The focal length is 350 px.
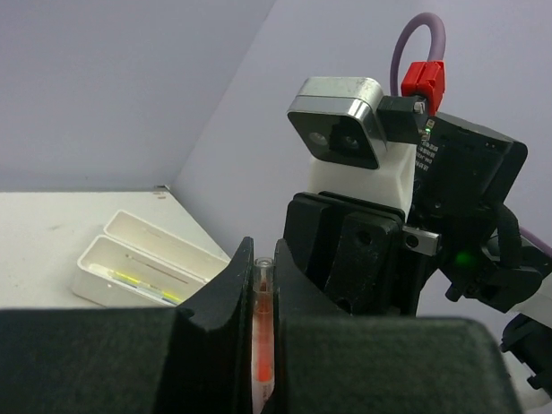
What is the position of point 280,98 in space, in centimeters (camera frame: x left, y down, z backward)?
(-1.3, -27.1, -87.1)

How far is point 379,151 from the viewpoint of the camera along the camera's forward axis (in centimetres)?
16.0

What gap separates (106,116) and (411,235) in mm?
738

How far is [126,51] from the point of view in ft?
2.201

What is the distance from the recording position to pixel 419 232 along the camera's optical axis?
158 millimetres

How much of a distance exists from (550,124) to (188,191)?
33.78 inches

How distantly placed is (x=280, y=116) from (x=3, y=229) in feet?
1.982

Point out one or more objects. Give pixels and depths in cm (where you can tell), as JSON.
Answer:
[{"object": "yellow pen", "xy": [144, 285]}, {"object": "red-orange core", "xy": [263, 318]}, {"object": "white two-compartment tray", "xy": [126, 234], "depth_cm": 70.1}]

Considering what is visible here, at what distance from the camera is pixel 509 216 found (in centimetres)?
24.0

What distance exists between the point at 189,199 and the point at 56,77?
47.6cm

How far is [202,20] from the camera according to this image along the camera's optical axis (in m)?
0.746

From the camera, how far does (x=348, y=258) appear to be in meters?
0.156

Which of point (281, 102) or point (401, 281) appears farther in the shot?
point (281, 102)

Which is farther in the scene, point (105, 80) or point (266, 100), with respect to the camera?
point (266, 100)

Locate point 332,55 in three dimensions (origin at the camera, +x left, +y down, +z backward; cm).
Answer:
(-13.2, -35.1, -80.1)

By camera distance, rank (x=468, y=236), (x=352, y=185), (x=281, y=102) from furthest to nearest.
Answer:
(x=281, y=102), (x=468, y=236), (x=352, y=185)

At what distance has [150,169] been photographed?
940 millimetres

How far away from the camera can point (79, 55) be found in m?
0.612
